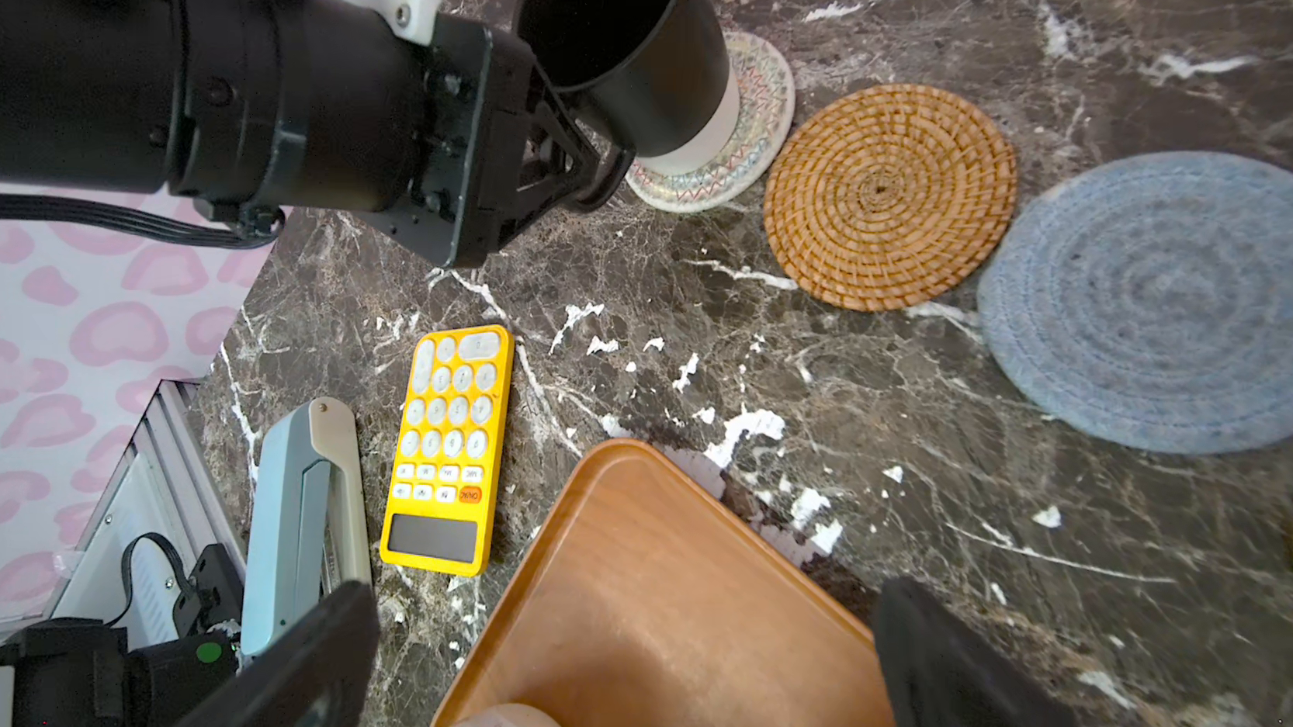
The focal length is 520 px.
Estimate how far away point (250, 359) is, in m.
0.491
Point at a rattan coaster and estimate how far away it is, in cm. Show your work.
Pixel: (892, 175)
Edges: (811, 118), (967, 274)
Span in the image = √((967 - 811)² + (274 - 118)²) = 221 px
Physical span ≈ 10.4 cm
Distance from the camera = focal length · physical span / span in the image = 520 · 10.4 / 221 = 24.5 cm
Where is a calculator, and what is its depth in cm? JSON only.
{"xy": [448, 456], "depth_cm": 32.4}
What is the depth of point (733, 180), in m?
0.283
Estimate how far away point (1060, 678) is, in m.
0.186
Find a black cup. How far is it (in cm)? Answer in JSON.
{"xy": [623, 91], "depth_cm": 21.8}
